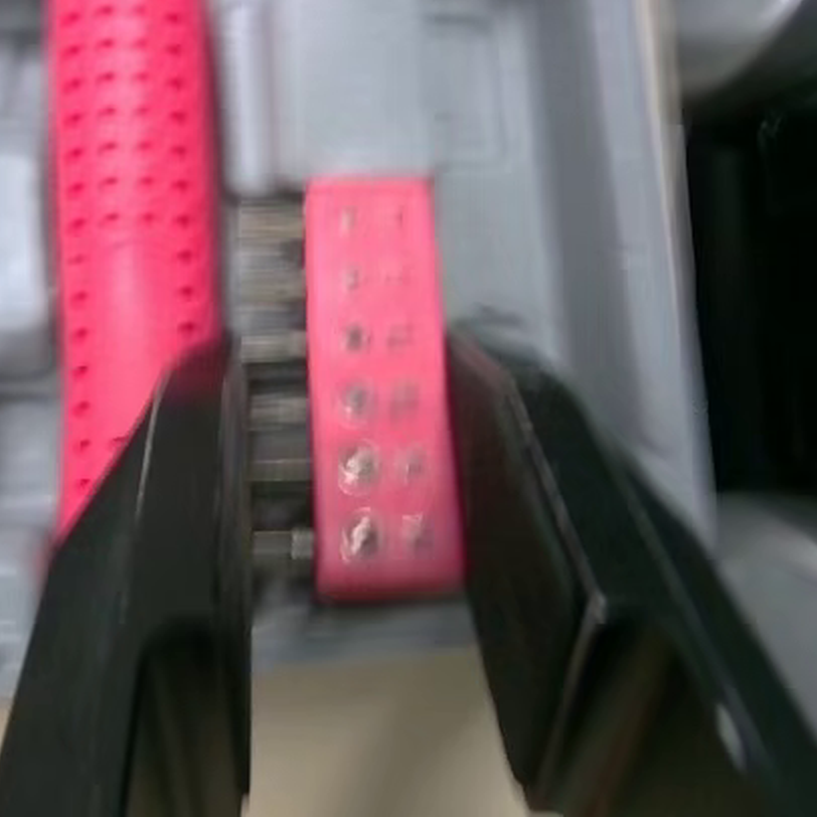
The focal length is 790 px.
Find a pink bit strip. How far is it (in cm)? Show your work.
Position in the image: (373, 387)
Edge pixels: (373, 178), (390, 596)
Size in pixels = √((390 - 373)² + (596 - 178)²) = 418 px
Real size ≈ 5.1 cm
Depth = focal length · real size / size in pixels = 790 · 5.1 / 418 = 9.6 cm
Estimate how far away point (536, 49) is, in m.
0.114
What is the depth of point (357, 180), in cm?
10.1
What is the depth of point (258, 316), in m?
0.103
